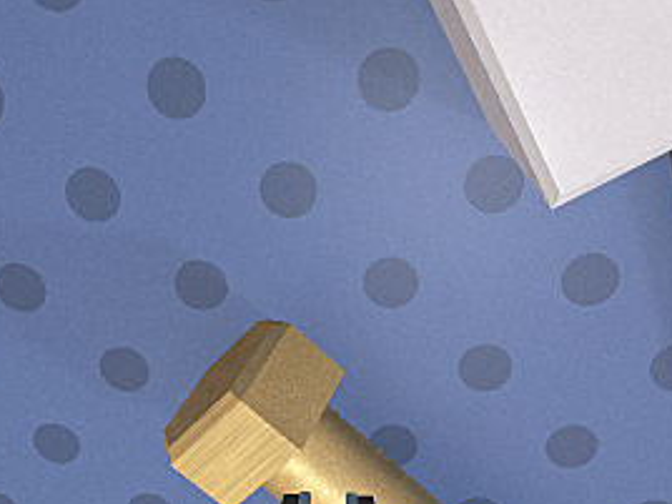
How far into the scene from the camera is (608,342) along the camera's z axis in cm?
13.9

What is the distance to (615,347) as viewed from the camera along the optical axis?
13.9 centimetres

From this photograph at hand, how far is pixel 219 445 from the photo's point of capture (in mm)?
116

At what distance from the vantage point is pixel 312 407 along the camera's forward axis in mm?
120

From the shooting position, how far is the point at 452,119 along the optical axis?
0.13 metres
